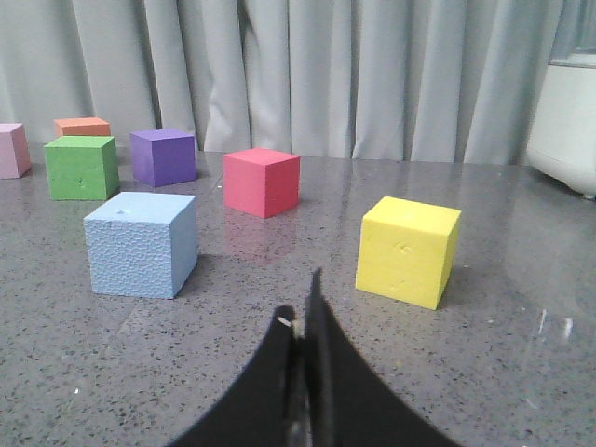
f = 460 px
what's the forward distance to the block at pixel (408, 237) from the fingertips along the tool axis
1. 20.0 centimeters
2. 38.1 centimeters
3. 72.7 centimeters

1

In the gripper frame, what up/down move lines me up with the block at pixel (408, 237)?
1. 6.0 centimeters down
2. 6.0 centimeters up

1

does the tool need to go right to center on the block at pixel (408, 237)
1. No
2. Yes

2

